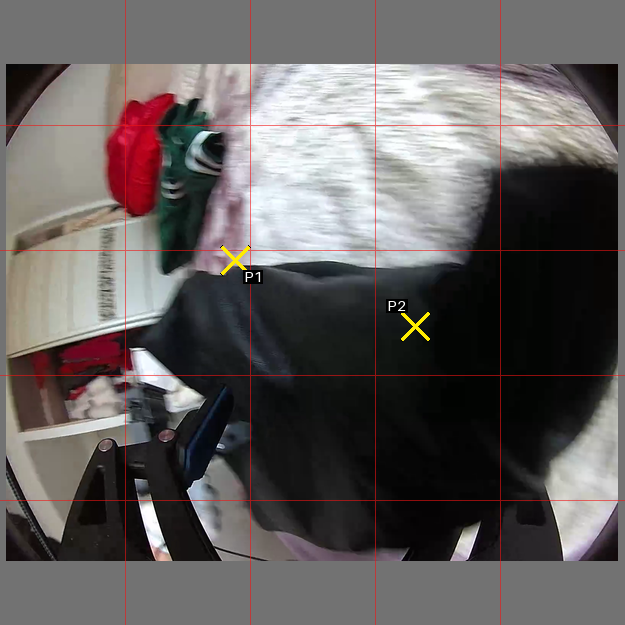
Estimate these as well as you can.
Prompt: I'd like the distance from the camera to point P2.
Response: 8.2 cm

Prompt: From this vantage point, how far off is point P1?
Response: 26.2 cm

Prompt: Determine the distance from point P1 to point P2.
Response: 23.2 cm

